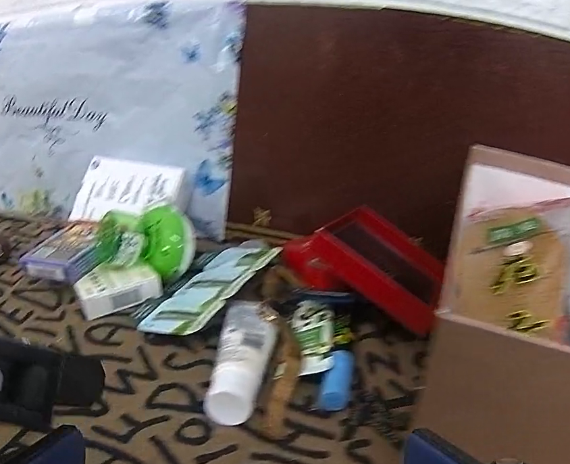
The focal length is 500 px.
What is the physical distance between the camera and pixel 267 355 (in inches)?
12.74

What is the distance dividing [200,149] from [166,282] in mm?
130

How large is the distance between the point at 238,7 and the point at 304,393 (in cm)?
33.8

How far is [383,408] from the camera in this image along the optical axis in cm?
30.0

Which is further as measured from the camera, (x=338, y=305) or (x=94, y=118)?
(x=94, y=118)

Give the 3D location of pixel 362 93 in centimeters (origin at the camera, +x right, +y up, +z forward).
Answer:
(6.4, 11.5, 40.4)

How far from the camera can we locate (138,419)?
28.8 cm

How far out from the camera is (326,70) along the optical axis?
0.411 meters

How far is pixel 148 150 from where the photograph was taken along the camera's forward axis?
499 mm

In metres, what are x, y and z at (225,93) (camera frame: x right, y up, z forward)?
(-0.053, 0.130, 0.457)

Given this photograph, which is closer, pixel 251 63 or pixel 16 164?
pixel 251 63

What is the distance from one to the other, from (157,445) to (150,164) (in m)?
0.305

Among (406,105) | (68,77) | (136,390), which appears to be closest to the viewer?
(136,390)

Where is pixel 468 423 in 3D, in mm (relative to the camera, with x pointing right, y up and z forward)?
(78, -77, 191)

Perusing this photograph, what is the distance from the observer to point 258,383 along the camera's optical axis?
0.302 meters

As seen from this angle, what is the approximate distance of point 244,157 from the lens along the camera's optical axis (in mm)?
448

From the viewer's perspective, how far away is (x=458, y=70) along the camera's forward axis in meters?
0.382

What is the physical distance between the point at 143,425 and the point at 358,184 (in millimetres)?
256

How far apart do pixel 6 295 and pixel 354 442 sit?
349mm

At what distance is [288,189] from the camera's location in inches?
17.47

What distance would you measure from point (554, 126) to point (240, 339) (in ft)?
0.961

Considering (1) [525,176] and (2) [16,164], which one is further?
(2) [16,164]

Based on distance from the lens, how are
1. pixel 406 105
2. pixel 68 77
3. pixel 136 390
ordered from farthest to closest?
pixel 68 77 > pixel 406 105 > pixel 136 390
